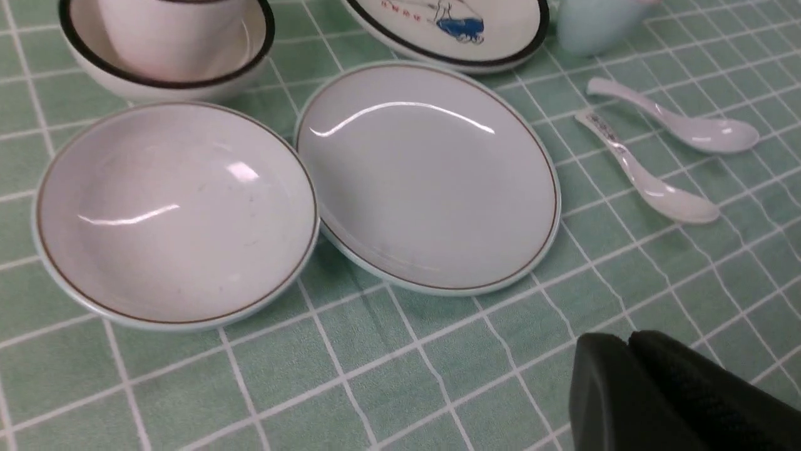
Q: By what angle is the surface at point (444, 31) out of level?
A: approximately 0°
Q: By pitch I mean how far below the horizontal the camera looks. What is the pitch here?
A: approximately 55°
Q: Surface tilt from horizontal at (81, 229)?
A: approximately 63°
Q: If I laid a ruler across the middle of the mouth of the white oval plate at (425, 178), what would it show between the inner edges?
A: approximately 6 inches
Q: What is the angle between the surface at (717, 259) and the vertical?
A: approximately 90°
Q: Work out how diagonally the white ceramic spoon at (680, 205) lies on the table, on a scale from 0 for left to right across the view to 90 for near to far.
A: approximately 50°
